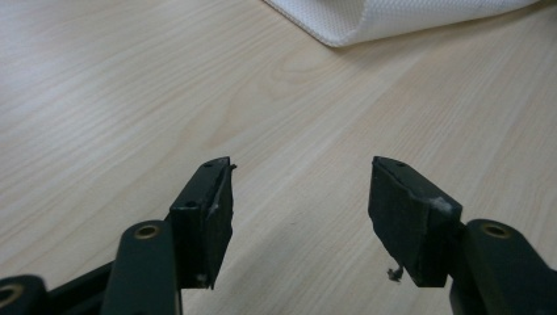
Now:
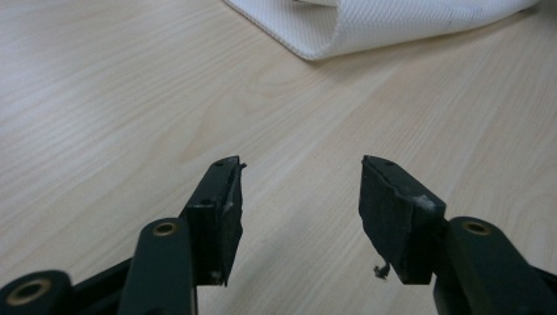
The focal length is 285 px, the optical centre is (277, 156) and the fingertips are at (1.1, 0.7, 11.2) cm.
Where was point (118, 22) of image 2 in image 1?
[138, 12]
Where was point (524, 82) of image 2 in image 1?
out of view
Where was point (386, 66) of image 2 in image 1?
[413, 52]
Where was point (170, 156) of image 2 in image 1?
[198, 142]
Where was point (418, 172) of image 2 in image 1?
[446, 160]
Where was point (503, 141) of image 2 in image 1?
[535, 128]
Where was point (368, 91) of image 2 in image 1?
[394, 77]
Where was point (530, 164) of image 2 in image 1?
out of view
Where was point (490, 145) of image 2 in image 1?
[521, 132]
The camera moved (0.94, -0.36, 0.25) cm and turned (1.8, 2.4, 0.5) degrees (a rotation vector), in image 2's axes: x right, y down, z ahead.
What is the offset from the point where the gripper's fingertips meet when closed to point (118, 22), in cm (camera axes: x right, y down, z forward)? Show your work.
In image 1: (138, 12)
Lens distortion: small
Corrected for the turn = (138, 12) rotated by (-1.8, -2.4, -0.5) degrees = (124, 21)
Shift in x = 124 - 118 = 6 px, too small to triangulate
Estimated depth ≈ 25.6 cm
Right of the camera ≈ -14.4 cm
Down from the camera ≈ -12.2 cm
Offset = (right, down, depth) - fingertips = (-14.4, -12.2, 25.6) - (1.1, 0.7, 11.2) = (-15.5, -12.9, 14.4) cm
Between the fingers? no
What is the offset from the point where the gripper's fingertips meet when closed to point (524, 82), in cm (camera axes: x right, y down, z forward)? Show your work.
In image 1: out of view, so can't triangulate
Estimated depth ≈ 24.5 cm
Right of the camera ≈ 21.5 cm
Down from the camera ≈ -6.5 cm
Offset = (right, down, depth) - fingertips = (21.5, -6.5, 24.5) - (1.1, 0.7, 11.2) = (20.4, -7.2, 13.3) cm
Between the fingers? no
